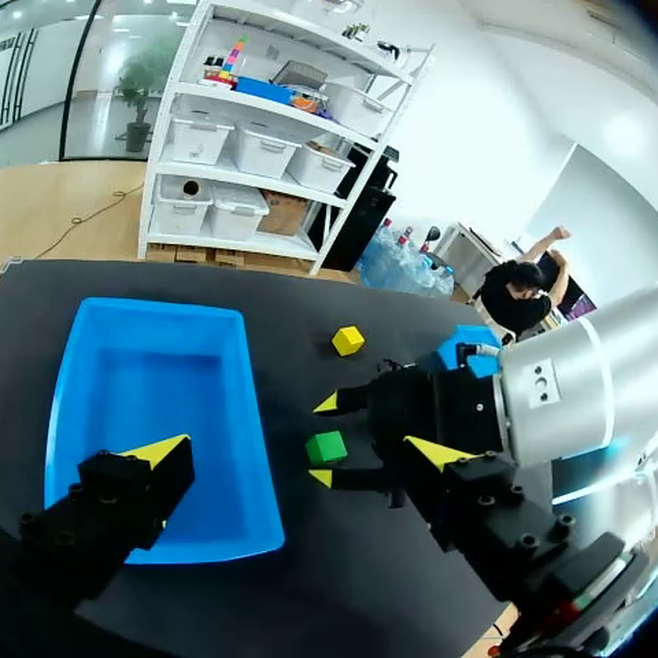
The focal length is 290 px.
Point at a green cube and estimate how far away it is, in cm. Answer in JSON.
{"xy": [326, 448], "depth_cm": 28.1}
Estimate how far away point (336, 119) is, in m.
1.168
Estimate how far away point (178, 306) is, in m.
0.271
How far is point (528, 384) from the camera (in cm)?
14.1
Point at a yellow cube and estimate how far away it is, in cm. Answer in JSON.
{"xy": [347, 342], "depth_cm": 41.0}
